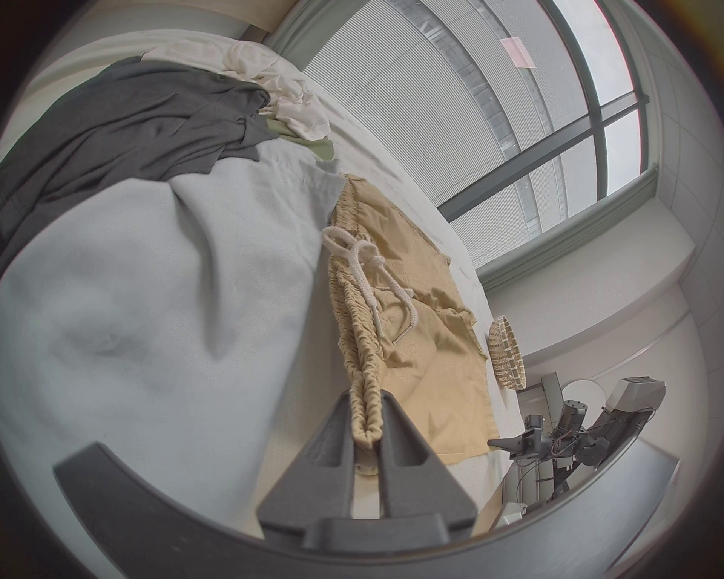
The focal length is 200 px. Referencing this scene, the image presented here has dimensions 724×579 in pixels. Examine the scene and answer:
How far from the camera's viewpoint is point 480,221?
149.8 cm

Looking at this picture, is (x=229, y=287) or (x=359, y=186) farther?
(x=359, y=186)

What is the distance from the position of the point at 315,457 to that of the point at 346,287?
0.089 meters

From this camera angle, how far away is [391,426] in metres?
0.062

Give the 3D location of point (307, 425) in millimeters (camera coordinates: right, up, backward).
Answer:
(-35, -89, -108)

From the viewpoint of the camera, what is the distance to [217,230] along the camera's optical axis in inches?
3.53

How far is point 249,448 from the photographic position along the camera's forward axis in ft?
0.232

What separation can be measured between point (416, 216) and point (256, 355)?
22.01 inches

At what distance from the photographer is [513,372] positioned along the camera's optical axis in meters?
0.474

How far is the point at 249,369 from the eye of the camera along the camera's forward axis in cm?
9.4

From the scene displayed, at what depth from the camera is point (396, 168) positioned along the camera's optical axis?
0.781 metres

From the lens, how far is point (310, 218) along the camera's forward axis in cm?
19.0

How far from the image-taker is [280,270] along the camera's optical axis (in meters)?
0.130

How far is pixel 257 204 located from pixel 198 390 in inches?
4.94

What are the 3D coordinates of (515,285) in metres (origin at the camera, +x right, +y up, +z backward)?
(1.572, 0.043, -1.660)

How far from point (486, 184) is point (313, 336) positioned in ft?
5.204

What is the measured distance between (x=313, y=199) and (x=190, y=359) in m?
0.181

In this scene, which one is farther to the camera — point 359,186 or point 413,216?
point 413,216

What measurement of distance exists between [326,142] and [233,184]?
256 millimetres

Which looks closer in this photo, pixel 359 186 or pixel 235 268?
pixel 235 268

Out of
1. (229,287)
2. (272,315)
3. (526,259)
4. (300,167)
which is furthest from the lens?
(526,259)

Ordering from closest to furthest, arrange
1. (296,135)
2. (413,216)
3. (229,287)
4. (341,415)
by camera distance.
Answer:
(341,415)
(229,287)
(296,135)
(413,216)

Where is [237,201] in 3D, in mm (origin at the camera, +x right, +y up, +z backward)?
(-83, 59, -111)
